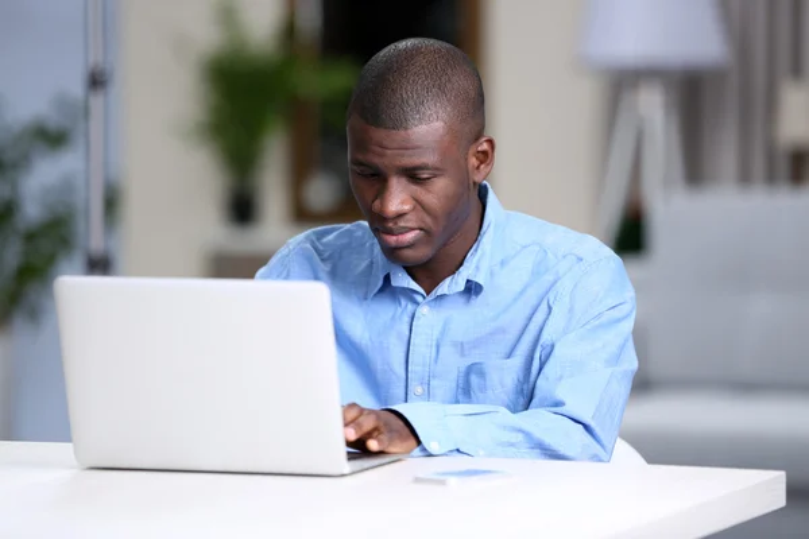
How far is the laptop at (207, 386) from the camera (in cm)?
272.7
